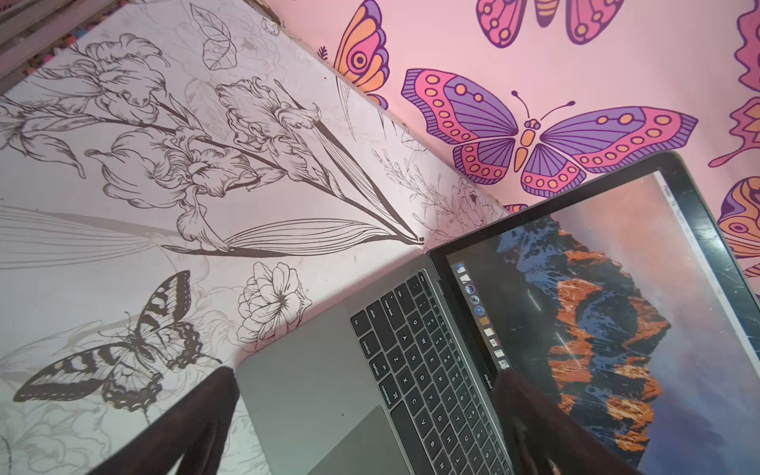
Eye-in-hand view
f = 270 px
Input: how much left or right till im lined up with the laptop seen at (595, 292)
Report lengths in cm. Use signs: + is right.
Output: 19.7
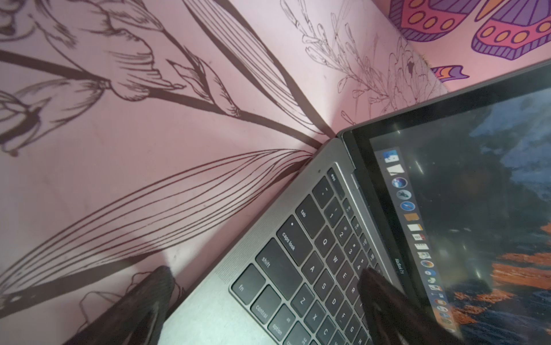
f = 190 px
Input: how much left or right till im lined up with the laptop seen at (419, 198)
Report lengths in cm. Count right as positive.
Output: 11.3
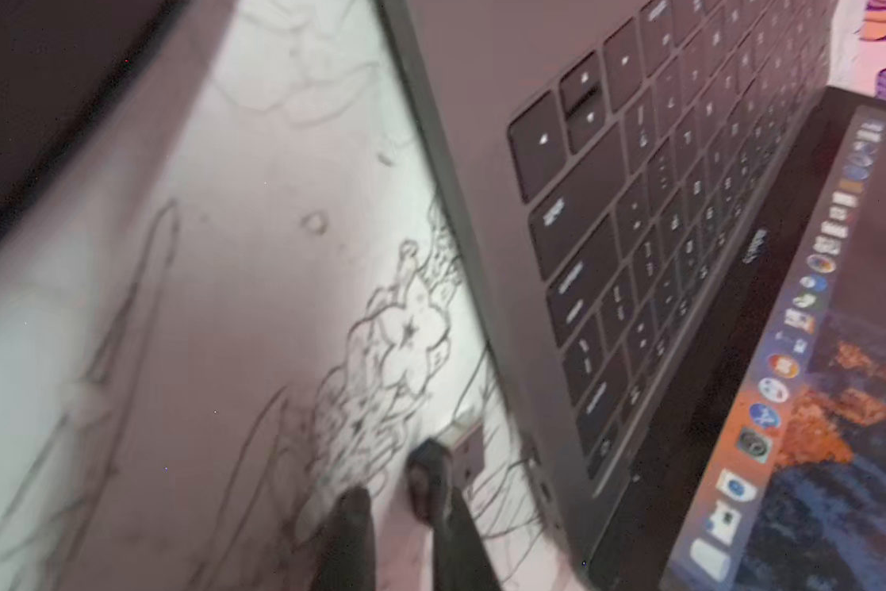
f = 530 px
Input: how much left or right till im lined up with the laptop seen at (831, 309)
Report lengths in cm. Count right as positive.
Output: 16.0
